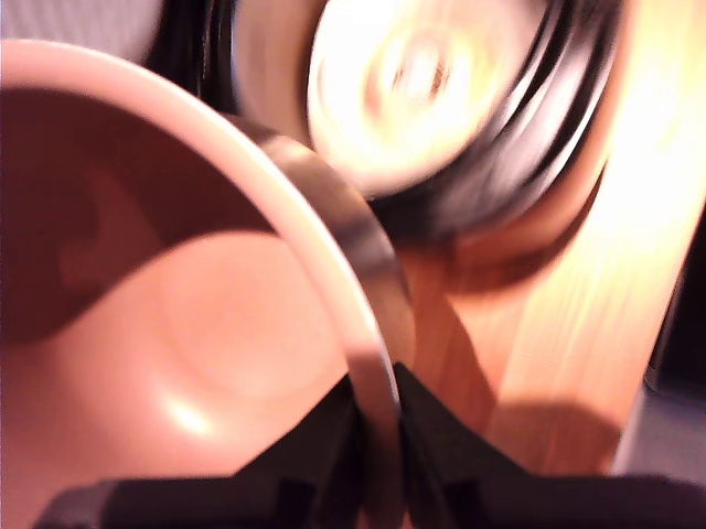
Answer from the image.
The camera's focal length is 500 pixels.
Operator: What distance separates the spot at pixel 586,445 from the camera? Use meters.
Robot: 0.356 meters
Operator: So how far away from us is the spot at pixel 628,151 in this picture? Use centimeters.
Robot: 34.1 centimeters
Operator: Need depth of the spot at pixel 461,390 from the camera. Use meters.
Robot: 0.390 meters
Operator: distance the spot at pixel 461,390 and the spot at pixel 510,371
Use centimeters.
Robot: 4.0 centimeters
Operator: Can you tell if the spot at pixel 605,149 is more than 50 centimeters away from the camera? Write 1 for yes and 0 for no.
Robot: 0
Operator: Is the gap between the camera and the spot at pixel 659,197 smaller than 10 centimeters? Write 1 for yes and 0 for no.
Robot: 0
